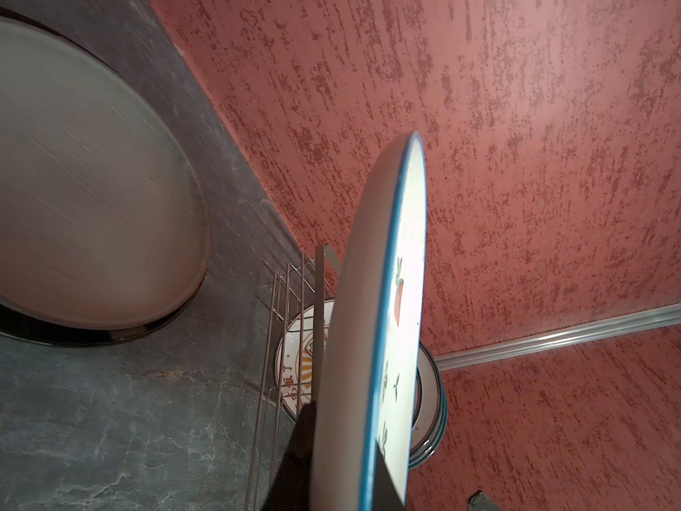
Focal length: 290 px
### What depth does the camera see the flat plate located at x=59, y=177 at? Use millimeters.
194 millimeters

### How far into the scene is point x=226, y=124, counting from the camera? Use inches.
19.2 inches

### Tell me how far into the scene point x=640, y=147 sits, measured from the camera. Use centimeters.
50.5 centimeters

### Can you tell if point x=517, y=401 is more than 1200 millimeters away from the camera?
no

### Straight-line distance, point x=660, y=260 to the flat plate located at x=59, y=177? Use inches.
41.4 inches

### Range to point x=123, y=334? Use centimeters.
19.7 centimeters

